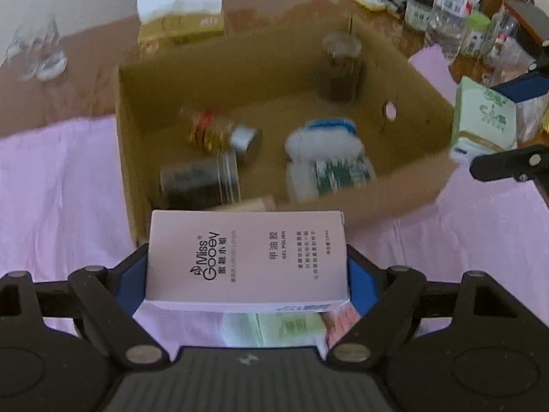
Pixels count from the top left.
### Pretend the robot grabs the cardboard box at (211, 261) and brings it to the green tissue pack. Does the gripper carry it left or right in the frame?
right

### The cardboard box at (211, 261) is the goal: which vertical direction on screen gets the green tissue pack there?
down

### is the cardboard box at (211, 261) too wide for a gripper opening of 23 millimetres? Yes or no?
yes

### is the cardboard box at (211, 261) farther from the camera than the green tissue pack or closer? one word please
closer

